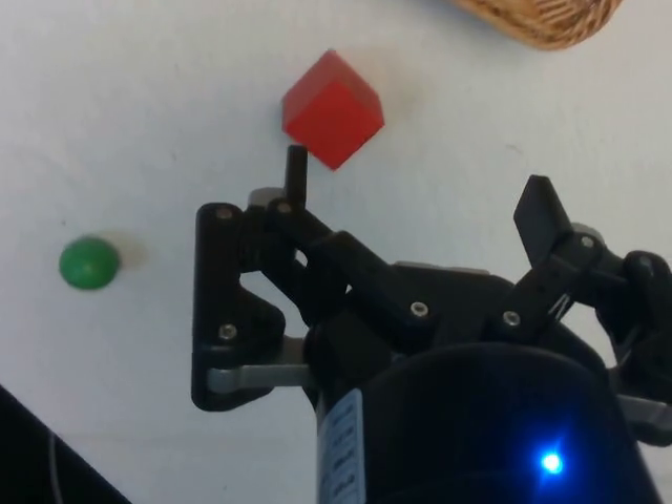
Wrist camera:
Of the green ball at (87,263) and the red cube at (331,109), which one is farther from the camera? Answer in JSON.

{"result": "green ball"}

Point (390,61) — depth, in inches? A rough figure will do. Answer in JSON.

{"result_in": 17}

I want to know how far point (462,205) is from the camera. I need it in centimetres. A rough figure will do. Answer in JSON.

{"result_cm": 52}

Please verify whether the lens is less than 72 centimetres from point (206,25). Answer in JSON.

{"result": true}

